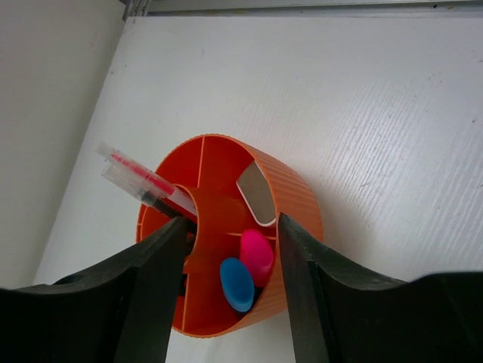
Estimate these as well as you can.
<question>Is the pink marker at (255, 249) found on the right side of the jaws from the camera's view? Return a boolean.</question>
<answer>True</answer>
